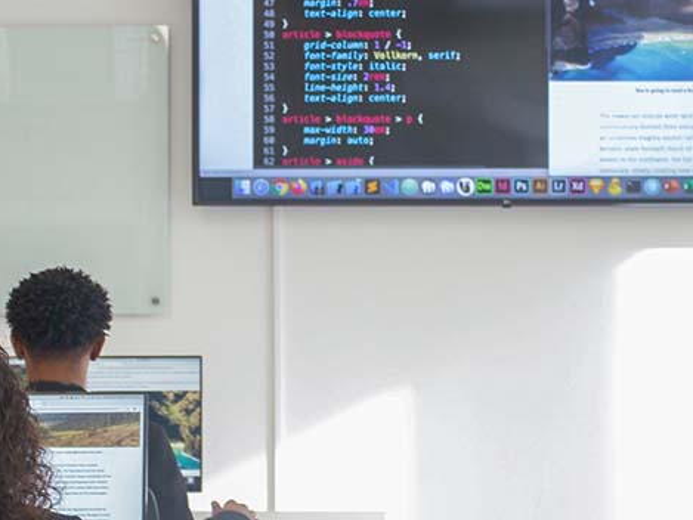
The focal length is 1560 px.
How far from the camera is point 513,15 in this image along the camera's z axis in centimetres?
482

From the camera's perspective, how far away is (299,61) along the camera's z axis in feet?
15.7

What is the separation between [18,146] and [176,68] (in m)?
0.56

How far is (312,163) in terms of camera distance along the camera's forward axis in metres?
4.80

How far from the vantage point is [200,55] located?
4.80 metres

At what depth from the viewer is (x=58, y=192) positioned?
493cm

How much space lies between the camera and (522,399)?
4987 millimetres

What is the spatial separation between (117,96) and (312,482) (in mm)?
1375

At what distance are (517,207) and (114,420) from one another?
2.21 m

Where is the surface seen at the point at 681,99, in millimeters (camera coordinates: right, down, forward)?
(1029, -492, 4828)

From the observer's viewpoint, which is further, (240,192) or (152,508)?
(240,192)

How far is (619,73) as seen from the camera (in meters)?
4.83

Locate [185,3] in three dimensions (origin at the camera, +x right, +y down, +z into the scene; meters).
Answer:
(-0.51, -0.81, 4.93)

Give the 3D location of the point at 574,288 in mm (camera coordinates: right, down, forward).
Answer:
(721, 92, 4981)

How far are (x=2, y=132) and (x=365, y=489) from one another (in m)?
1.62

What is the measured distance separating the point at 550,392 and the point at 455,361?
1.04ft

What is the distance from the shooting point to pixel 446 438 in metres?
4.99

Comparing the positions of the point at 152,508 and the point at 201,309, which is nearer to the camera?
the point at 152,508

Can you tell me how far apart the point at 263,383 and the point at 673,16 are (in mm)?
1712

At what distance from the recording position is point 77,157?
4.93 meters
